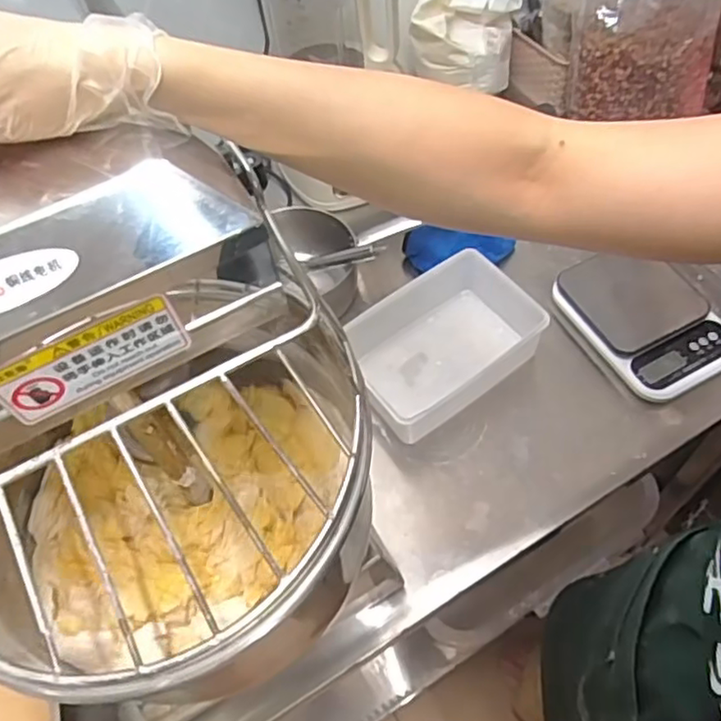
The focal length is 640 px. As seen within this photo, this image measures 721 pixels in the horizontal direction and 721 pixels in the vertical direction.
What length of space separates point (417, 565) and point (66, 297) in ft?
1.58

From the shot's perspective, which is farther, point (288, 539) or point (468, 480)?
point (468, 480)

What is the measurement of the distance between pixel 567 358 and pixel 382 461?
257mm

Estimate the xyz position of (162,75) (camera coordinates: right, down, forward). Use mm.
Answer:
(-94, -137, 301)

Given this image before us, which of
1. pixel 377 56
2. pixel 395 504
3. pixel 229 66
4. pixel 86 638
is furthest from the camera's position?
pixel 377 56

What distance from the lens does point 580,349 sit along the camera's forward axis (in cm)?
77.3

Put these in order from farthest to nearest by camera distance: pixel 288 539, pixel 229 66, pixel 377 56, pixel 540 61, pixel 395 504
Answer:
pixel 540 61
pixel 377 56
pixel 395 504
pixel 288 539
pixel 229 66

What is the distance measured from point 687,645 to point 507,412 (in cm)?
34.5

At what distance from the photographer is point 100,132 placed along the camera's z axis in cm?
32.2

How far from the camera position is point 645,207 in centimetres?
31.2

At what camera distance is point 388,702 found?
1210mm

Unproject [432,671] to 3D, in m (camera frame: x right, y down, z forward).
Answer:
(0.135, 0.571, 1.219)

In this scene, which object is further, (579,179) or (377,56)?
(377,56)

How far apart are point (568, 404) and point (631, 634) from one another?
30.1 cm

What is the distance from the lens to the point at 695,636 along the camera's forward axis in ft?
1.44

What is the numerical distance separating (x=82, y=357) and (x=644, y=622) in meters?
0.44

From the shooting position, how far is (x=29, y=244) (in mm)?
296

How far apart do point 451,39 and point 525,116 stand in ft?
2.20

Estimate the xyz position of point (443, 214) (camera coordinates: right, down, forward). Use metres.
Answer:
(0.048, -0.086, 0.368)

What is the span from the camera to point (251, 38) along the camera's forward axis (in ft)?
3.27

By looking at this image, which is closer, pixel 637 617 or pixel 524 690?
pixel 637 617

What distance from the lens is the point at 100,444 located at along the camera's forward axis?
0.56 meters

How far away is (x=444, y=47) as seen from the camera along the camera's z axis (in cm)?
92.3
